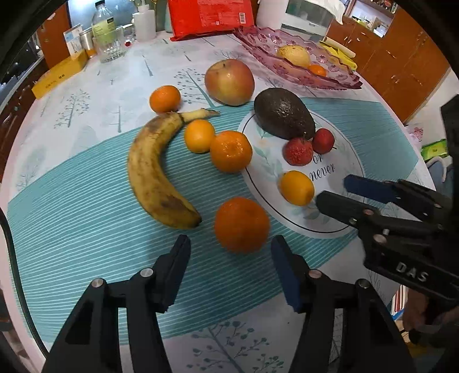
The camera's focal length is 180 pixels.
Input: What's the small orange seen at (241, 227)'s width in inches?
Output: The small orange seen at (241, 227): about 1.6 in.
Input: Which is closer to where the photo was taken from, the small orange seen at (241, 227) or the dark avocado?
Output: It's the small orange.
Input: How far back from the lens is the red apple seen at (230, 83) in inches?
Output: It's 7.1 in away.
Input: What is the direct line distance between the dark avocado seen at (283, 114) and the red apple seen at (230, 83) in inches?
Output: 2.9 in
